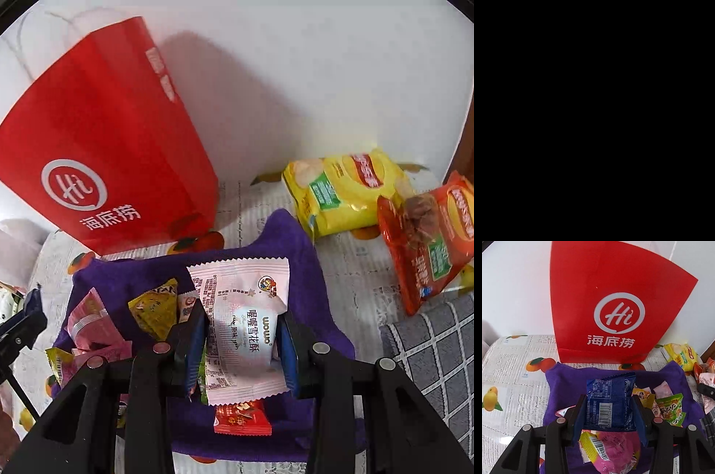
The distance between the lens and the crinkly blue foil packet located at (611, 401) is 4 inches.
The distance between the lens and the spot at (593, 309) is 7 inches.
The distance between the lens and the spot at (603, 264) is 5 inches.
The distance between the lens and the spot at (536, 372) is 10 inches.
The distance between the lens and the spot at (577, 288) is 6 inches.
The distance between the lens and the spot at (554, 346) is 13 inches.
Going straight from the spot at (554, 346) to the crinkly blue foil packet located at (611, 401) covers 11 inches.
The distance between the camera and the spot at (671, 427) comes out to 2 inches.
